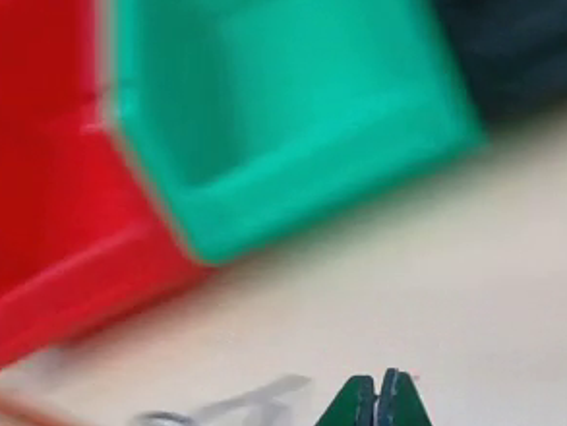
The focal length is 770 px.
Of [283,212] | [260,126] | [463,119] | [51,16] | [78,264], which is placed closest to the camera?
[463,119]

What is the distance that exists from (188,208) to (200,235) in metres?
0.012

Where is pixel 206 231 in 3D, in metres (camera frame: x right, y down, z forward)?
(-0.029, 0.008, 0.310)

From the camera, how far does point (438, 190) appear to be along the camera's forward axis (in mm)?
304

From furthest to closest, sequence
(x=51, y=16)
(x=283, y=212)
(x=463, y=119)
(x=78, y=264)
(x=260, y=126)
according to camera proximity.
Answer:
(x=51, y=16) > (x=260, y=126) > (x=78, y=264) > (x=283, y=212) > (x=463, y=119)

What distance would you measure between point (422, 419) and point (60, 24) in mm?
357

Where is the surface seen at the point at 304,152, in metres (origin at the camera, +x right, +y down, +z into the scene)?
(0.009, -0.022, 0.290)

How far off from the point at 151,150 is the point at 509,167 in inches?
5.38

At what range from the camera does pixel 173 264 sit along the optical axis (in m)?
0.319

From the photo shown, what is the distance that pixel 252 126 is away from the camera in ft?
1.244

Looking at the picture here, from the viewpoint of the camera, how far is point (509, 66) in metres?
0.267

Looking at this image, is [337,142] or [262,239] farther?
[262,239]

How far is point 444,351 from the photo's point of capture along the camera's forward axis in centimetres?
26.7

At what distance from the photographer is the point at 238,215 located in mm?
306

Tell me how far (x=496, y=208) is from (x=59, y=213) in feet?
0.787

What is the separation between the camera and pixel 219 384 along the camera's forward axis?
12.36 inches

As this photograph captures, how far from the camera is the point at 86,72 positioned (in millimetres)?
443

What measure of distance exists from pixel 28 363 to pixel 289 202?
16.8cm

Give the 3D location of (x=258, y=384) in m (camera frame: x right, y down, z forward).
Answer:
(-0.010, 0.068, 0.304)

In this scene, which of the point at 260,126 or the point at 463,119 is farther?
the point at 260,126

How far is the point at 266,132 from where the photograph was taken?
1.221 ft

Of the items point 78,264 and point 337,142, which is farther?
point 78,264

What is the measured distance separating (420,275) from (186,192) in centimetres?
9.6
